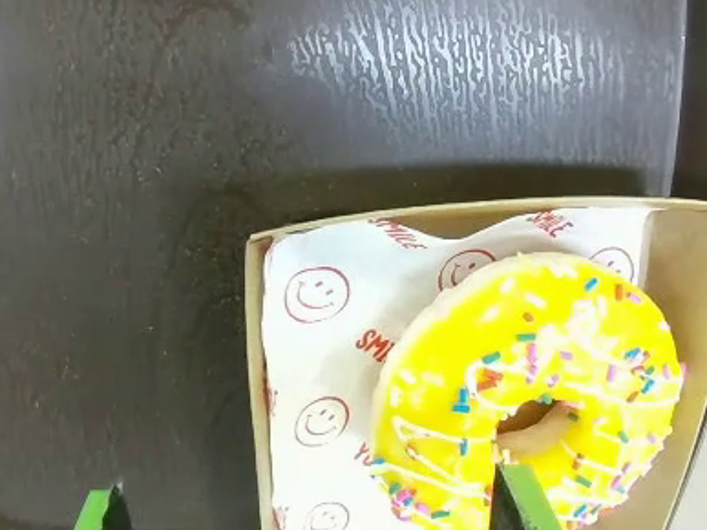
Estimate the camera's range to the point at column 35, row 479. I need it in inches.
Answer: Roughly 8in.
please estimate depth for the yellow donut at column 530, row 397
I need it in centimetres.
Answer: Roughly 17cm.
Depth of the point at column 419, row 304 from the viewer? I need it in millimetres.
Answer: Roughly 167mm from the viewpoint.
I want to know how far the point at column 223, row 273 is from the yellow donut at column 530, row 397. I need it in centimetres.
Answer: About 9cm.
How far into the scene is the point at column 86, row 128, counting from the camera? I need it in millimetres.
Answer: I'd say 167mm.
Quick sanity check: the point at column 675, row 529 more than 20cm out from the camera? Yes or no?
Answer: Yes
